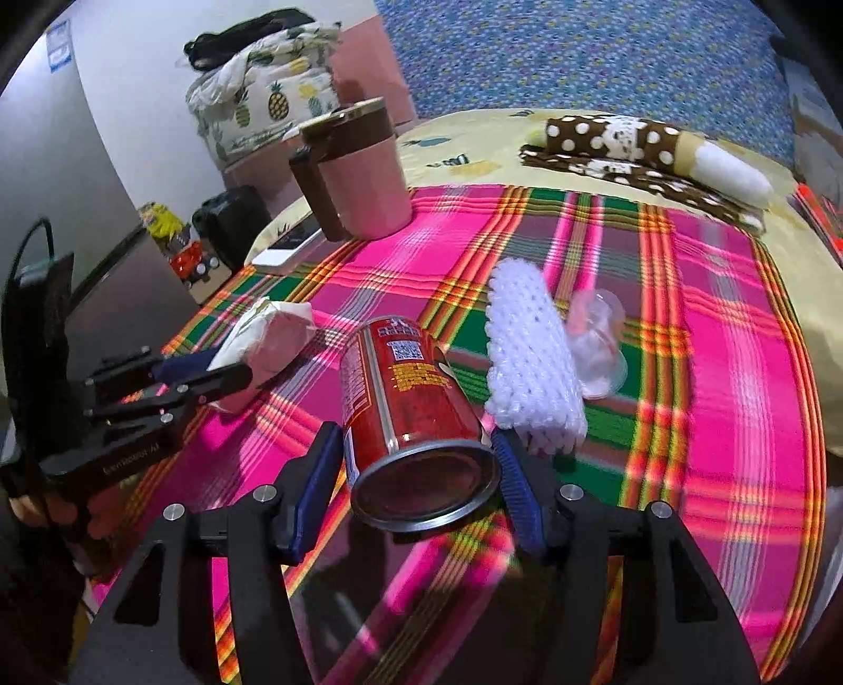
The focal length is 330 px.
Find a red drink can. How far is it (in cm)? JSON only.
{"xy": [420, 457], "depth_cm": 9.3}
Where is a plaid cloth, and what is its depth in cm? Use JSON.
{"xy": [382, 607], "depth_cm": 10.3}
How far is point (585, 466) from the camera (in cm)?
12.1
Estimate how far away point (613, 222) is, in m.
0.227
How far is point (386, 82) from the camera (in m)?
1.082
